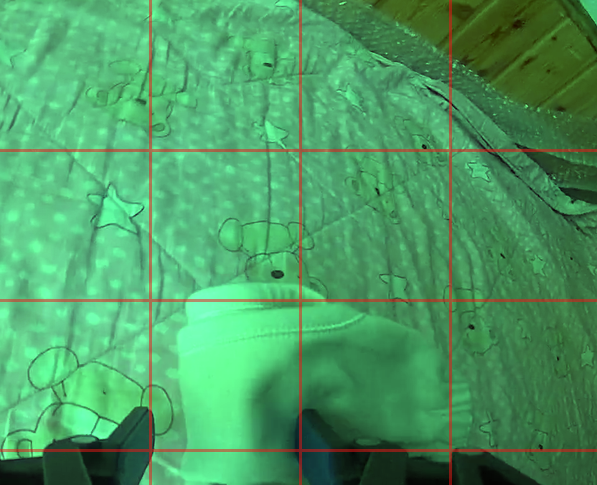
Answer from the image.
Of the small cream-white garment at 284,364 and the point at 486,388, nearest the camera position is the small cream-white garment at 284,364.
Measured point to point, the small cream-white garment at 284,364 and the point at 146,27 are 25 centimetres apart.
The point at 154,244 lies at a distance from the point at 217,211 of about 4 centimetres.
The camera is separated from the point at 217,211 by 24 centimetres.
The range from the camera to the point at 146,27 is 28 centimetres.
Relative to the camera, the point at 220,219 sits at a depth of 24 centimetres.
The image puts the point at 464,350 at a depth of 31 centimetres.
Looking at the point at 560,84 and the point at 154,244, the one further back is the point at 560,84.
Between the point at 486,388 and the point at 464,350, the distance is 3 centimetres.
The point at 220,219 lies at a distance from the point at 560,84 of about 52 centimetres.
